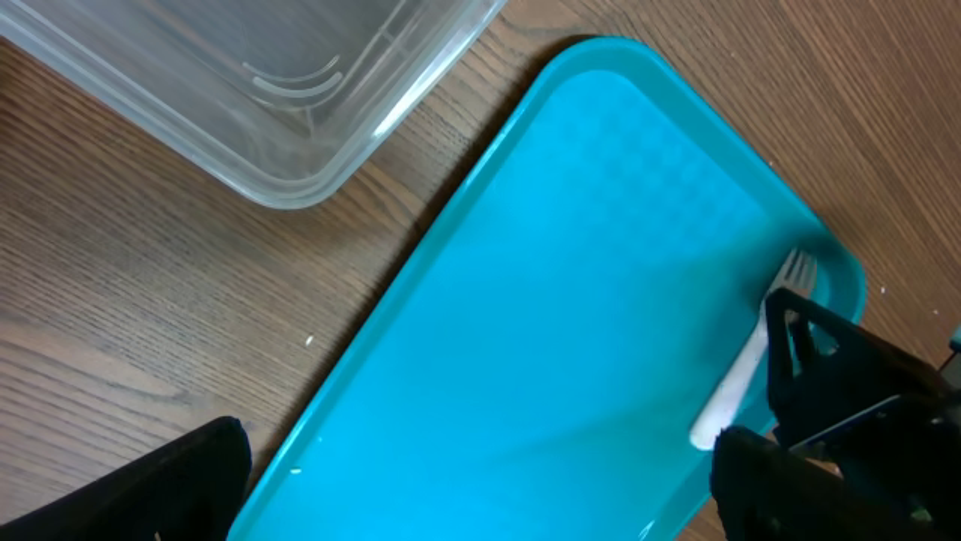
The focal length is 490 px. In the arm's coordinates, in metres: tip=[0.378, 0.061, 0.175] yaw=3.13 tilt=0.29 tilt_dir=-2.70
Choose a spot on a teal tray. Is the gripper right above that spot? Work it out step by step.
Teal tray: at (491, 427)
Where the gripper would land: (392, 227)
Offset right in the image ≈ 0.059 m
Offset up in the image ≈ -0.137 m
Image right, in the arm's axes = (cos(yaw), sin(yaw)) = (cos(3.13), sin(3.13)) = (-1.000, 0.012)
Image up, in the arm's axes = (-sin(yaw), cos(yaw)) = (-0.012, -1.000)
Move = offset right · image right + offset up · image up = 0.059 · (-1.000, 0.012) + (-0.137) · (-0.012, -1.000) = (-0.057, 0.138) m
Target = tip + move = (0.378, 0.061) + (-0.057, 0.138) = (0.321, 0.199) m
Distance to move = √((-0.057)² + 0.138²) = 0.149 m
Lined up (within 0.02 m)? 0.149 ≥ 0.02, so no
